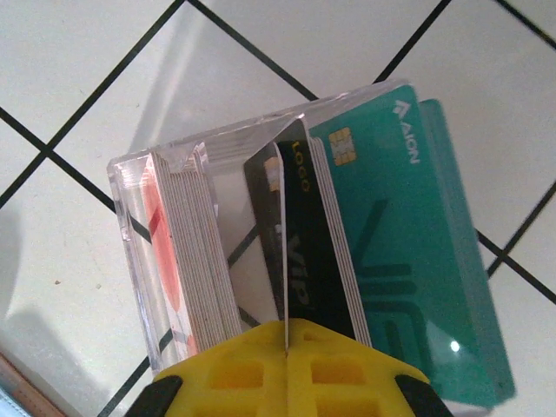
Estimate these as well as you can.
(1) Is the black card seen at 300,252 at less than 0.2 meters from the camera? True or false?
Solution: true
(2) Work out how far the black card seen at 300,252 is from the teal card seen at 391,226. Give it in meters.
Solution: around 0.029 meters
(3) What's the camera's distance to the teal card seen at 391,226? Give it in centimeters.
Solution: around 10.2 centimeters
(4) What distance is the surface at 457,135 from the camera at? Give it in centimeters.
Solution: around 16.7 centimeters
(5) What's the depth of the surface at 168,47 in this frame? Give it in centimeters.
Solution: around 16.4 centimeters
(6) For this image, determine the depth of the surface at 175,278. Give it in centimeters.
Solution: around 10.9 centimeters
